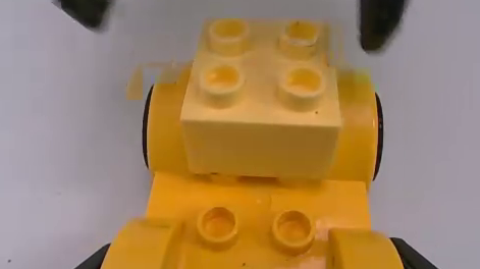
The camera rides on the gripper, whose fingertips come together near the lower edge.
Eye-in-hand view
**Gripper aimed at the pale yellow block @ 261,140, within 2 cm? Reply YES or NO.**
NO

